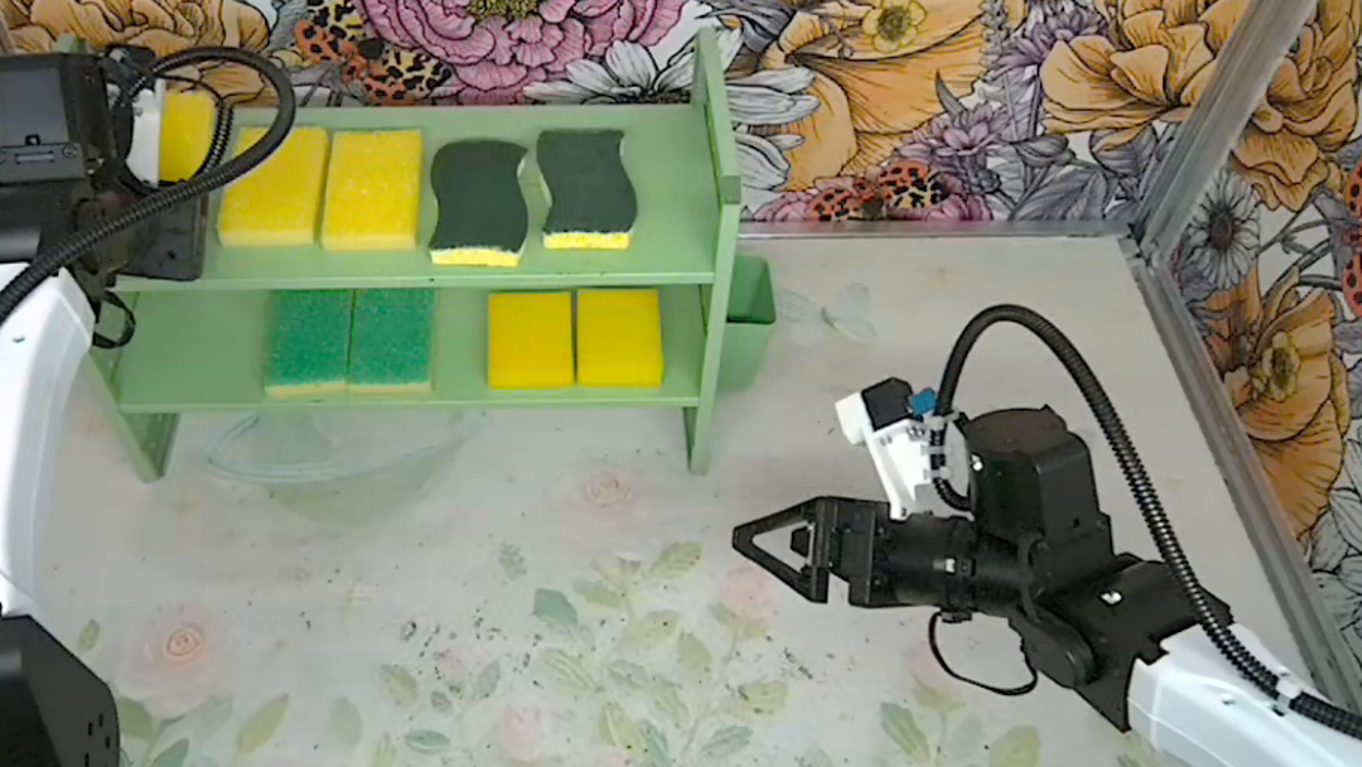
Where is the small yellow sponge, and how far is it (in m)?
(529, 331), 0.960 m
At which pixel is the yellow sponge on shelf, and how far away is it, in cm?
(618, 331), 96.2 cm
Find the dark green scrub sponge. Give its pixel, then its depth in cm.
(591, 208), 84.6 cm
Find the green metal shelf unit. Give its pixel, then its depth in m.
(379, 261), 0.834 m
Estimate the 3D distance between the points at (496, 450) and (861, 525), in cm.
43.4
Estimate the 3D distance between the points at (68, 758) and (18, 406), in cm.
15.2
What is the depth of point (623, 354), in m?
0.943
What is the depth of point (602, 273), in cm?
82.9
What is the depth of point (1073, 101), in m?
1.170
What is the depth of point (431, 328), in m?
0.981
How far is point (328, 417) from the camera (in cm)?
108.4
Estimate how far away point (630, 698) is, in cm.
91.0
